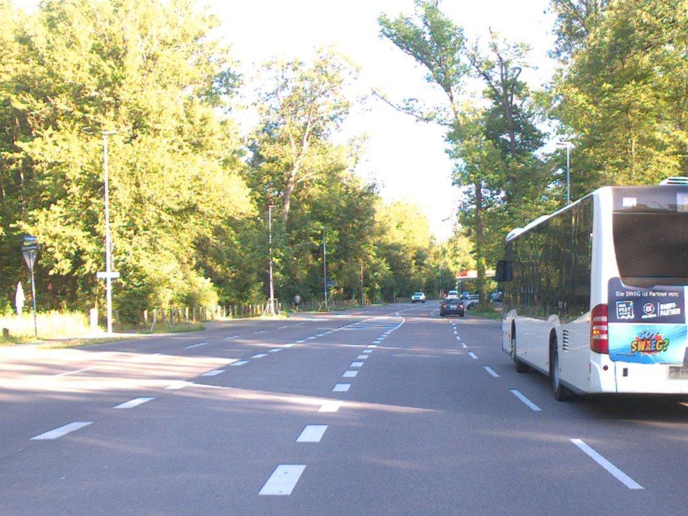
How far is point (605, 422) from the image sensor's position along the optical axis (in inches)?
487

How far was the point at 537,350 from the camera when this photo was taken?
58.0ft

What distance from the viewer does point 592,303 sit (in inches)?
482

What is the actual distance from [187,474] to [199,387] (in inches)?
330

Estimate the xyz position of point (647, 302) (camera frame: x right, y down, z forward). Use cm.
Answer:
(351, 49, 1133)

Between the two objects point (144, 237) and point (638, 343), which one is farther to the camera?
point (144, 237)

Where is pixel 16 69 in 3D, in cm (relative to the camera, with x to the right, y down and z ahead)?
(-1542, -847, 4925)

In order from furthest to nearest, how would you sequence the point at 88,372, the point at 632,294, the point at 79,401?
1. the point at 88,372
2. the point at 79,401
3. the point at 632,294

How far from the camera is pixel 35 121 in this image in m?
58.2

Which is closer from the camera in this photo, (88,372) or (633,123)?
(88,372)

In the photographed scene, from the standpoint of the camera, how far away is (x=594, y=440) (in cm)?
1070

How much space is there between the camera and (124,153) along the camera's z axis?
47.1m

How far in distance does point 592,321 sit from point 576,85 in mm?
62456

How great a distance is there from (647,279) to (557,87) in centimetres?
5882

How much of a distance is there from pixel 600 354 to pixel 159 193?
37.2 m

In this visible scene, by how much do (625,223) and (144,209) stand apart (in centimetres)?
3950

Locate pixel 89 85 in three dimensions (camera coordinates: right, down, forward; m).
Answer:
(-11.97, -7.74, 48.89)

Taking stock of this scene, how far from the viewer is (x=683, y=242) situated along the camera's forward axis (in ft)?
37.3

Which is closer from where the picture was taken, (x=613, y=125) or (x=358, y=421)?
(x=358, y=421)

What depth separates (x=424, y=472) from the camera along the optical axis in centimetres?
877

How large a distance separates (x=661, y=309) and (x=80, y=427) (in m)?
6.84

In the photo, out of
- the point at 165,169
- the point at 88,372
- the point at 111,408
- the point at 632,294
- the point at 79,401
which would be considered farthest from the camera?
the point at 165,169

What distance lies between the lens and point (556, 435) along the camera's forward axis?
1112 cm
